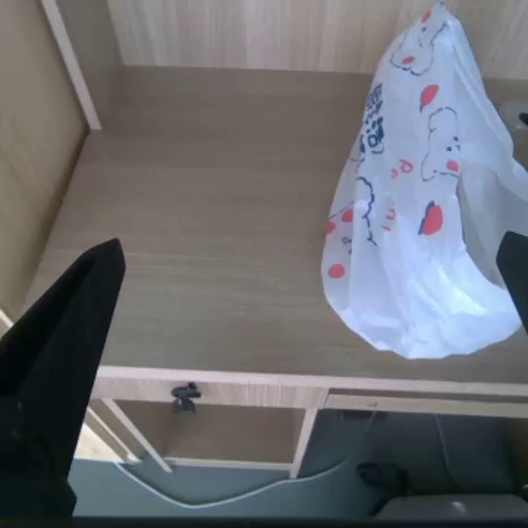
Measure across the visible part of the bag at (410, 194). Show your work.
Real size: about 25.1 cm
Edge pixels: (365, 110), (491, 342)
Size in pixels = sqrt((491 - 365)^2 + (342 - 110)^2) = 264 px
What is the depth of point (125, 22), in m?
0.637
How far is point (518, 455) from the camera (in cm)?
101.7
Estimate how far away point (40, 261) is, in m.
0.542
